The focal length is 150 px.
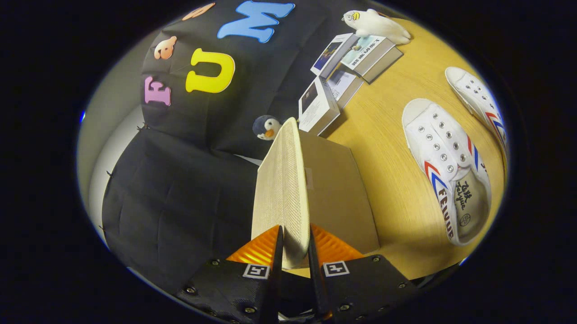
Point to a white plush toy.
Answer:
(376, 24)

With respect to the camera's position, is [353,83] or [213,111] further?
[213,111]

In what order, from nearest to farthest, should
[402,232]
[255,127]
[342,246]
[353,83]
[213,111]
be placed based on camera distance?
[342,246] < [402,232] < [353,83] < [255,127] < [213,111]

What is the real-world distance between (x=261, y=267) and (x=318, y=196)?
5.64 inches

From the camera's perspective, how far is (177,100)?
66.6 centimetres

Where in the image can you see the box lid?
(281, 193)

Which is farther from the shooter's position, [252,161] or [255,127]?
[252,161]

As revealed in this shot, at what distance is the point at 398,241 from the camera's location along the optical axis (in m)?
0.168

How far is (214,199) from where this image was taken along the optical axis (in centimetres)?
85.1

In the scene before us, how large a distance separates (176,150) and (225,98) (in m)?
0.598

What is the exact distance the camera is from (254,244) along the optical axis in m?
0.100

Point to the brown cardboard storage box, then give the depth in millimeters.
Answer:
(340, 198), 217 millimeters

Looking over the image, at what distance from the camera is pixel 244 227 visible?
84.0cm

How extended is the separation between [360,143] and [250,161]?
994 mm

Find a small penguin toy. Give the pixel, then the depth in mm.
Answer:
(266, 127), 509 mm

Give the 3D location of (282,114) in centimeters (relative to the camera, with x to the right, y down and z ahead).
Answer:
(-6.2, -37.7, 84.8)

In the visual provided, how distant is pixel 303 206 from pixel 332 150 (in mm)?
194

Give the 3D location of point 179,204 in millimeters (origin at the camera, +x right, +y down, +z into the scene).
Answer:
(-704, 260, 699)

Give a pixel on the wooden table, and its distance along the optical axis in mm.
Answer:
(383, 135), 255 mm

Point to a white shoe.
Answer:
(443, 168)

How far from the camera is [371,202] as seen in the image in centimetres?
25.2

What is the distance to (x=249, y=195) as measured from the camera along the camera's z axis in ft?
3.247

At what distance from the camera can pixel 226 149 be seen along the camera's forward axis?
3.638ft
